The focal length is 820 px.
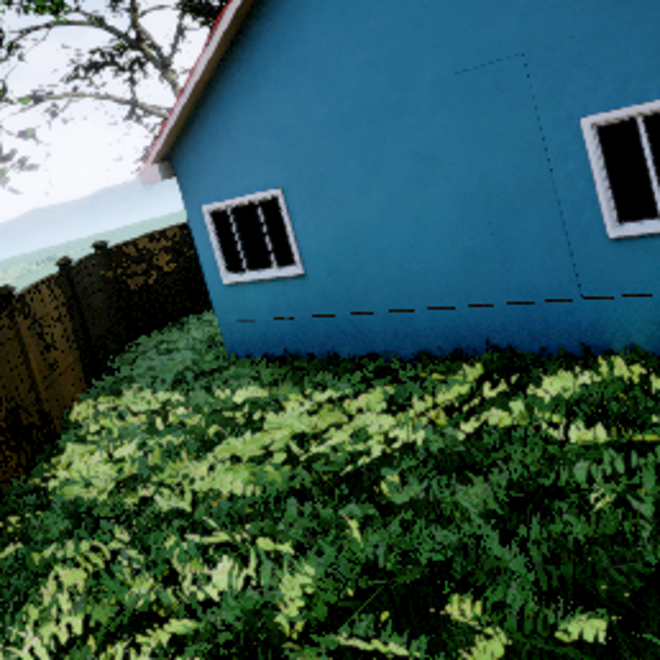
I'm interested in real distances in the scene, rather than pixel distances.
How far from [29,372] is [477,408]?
6.99m

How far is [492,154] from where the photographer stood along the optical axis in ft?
32.7

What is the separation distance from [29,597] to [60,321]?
24.9 feet

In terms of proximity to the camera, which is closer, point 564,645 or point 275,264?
point 564,645

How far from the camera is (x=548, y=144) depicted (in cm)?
946

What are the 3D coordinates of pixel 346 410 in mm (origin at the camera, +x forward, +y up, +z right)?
(10573, -959, 195)

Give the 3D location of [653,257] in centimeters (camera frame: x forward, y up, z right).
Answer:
(917, 85, 358)

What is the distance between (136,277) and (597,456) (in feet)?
45.4

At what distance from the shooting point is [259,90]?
39.8ft

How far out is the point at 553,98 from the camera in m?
9.21

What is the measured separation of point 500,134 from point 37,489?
7.50 metres

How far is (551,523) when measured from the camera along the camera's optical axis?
6.71 m

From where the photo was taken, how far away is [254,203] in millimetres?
13105

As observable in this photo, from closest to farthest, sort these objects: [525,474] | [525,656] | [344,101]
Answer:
[525,656] → [525,474] → [344,101]

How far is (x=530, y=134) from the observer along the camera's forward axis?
31.3 feet

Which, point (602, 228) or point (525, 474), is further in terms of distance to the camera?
point (602, 228)

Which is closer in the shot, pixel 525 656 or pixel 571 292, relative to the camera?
pixel 525 656

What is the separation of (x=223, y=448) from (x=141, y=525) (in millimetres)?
1750

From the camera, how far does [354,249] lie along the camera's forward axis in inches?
473

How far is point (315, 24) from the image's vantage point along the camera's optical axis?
433 inches

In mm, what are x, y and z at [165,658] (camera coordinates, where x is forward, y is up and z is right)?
(6361, -2376, -1228)

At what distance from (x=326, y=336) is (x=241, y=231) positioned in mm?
2291

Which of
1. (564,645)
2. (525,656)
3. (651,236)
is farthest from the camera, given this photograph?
(651,236)
